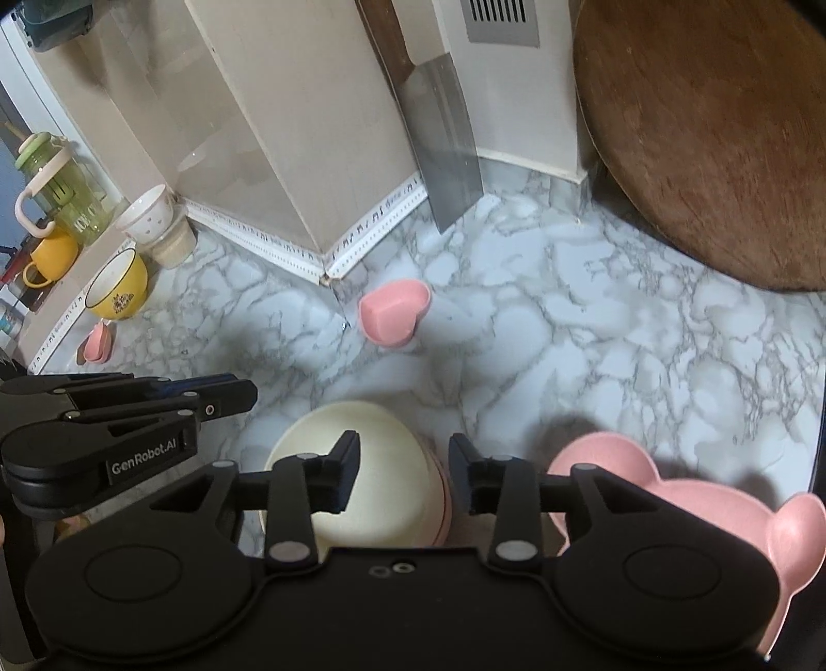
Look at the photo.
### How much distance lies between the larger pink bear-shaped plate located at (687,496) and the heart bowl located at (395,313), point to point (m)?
0.304 meters.

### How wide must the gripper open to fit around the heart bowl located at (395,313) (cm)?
6.3 centimeters.

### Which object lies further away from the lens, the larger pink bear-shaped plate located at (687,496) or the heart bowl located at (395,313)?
The heart bowl.

